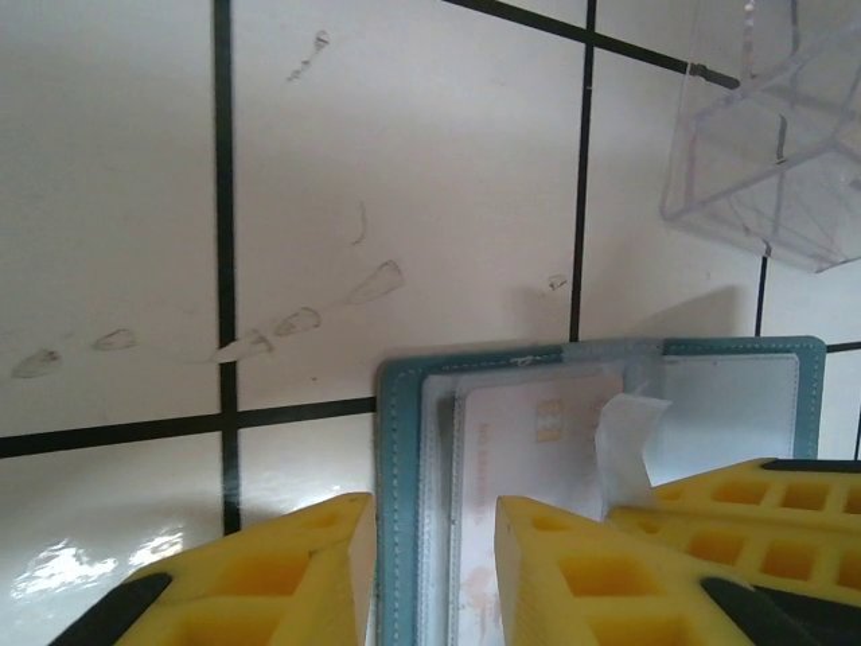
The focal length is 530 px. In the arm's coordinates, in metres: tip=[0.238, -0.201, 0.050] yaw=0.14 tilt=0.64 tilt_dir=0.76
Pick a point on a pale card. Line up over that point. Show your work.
Pale card: pixel (525, 438)
Going straight down, the gripper lands at: (345, 451)
Offset right in the picture ≈ 0.053 m
Offset up in the picture ≈ -0.003 m
Picture right, in the arm's axes = (cos(yaw), sin(yaw)) = (cos(0.14), sin(0.14)) = (0.990, 0.140)
Picture up, in the arm's axes = (-sin(yaw), cos(yaw)) = (-0.140, 0.990)
Move = offset right × picture right + offset up × picture up = 0.053 × (0.990, 0.140) + (-0.003) × (-0.140, 0.990) = (0.053, 0.004) m
New position = tip + move = (0.238, -0.201) + (0.053, 0.004) = (0.291, -0.197) m
Distance to move = √(0.053² + 0.004²) = 0.053 m
Lined up before moving (within 0.02 m)? 0.053 ≥ 0.02, so no
